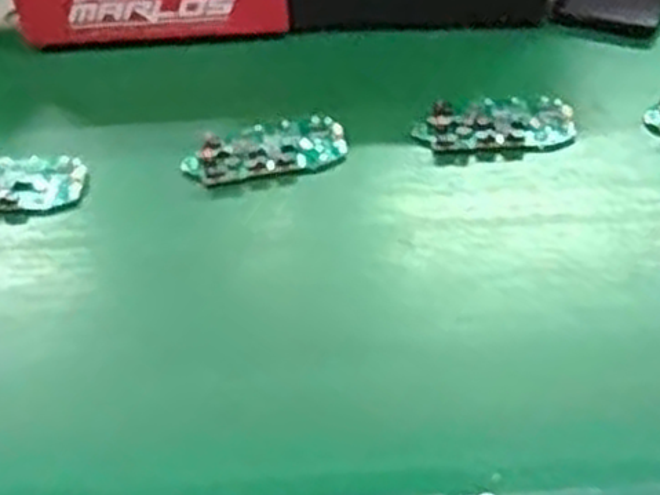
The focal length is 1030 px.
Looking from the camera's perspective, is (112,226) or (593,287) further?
(112,226)

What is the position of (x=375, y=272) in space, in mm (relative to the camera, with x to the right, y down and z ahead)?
(26, 14, 580)

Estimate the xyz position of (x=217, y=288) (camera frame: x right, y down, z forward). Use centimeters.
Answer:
(-6.2, 2.3, 58.1)

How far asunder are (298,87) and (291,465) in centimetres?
30.2

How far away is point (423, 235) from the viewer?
59.4cm

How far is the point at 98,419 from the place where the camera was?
52.8cm

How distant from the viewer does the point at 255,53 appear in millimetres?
728

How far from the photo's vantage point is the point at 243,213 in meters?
0.615

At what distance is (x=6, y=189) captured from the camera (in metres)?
0.638

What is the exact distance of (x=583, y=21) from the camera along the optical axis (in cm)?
70.9

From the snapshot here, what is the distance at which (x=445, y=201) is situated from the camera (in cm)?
60.9

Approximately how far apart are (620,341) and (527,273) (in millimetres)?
65

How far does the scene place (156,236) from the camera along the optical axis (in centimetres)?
61.1

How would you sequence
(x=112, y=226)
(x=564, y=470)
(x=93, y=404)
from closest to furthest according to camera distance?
(x=564, y=470) < (x=93, y=404) < (x=112, y=226)

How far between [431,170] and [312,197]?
7.5 centimetres

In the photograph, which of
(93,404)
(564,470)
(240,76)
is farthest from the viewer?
(240,76)

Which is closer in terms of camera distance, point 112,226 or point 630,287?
point 630,287

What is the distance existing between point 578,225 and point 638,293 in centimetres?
5.7

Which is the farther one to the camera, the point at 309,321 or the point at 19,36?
the point at 19,36

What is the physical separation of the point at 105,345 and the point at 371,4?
301 millimetres

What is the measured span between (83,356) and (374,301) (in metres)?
0.157

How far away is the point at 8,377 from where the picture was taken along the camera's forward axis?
0.551 m

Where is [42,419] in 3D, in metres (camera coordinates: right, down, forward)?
(-0.144, 0.086, 0.530)
